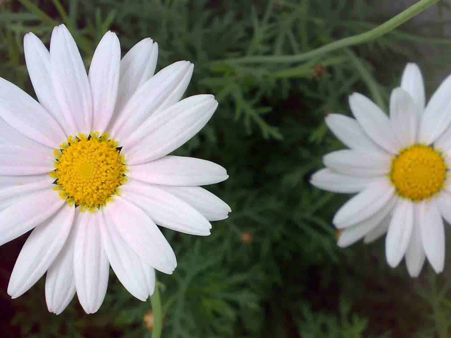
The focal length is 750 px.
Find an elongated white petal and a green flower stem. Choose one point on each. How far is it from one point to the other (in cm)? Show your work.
Elongated white petal: at (71, 81), depth ≈ 13.3 cm
Green flower stem: at (156, 328), depth ≈ 13.7 cm
Gap in the image plane ≈ 4.7 cm
Depth gap = 13.7 - 13.3 = 0.4 cm
Total distance = sqrt(gap in the image plane^2 + depth gap^2) = sqrt(4.7^2 + 0.4^2) = 4.7 cm
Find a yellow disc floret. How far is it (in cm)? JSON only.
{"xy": [89, 171], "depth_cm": 14.2}
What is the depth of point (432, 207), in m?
0.17
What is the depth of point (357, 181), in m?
0.17
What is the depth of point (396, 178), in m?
0.17
